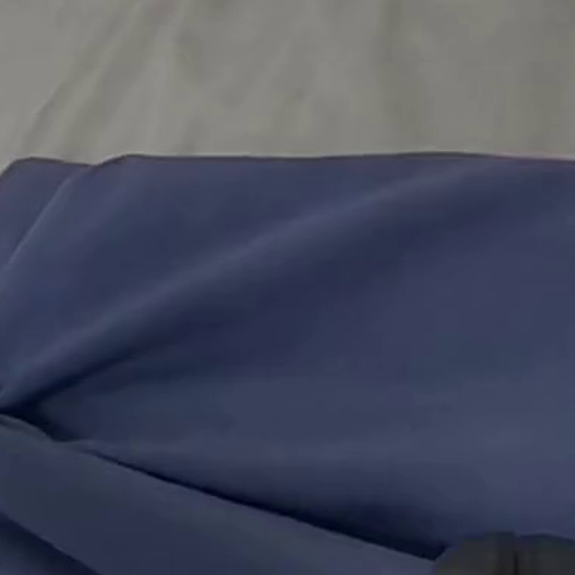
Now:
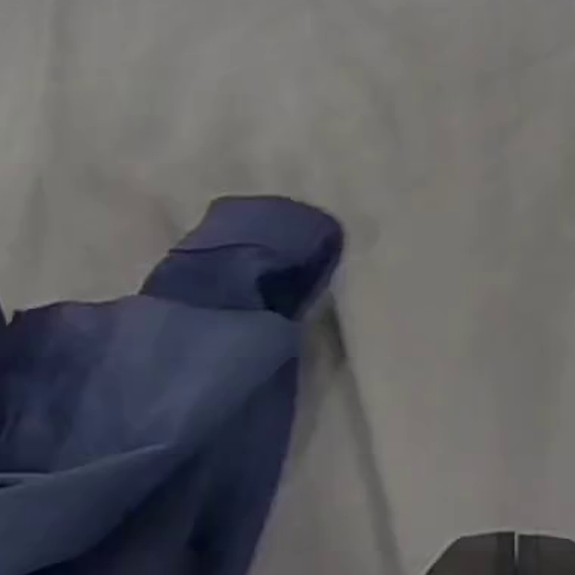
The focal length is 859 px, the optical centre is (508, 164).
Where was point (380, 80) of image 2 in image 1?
out of view
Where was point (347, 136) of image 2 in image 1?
out of view
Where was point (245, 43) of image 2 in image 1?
out of view
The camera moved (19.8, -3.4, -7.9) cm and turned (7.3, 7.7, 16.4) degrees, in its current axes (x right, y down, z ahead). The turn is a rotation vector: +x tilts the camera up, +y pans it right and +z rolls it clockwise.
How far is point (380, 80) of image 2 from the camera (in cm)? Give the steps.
In image 1: out of view, so can't triangulate
Depth ≈ 31.4 cm
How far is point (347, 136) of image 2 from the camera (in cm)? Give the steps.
In image 1: out of view, so can't triangulate
Depth ≈ 30.2 cm
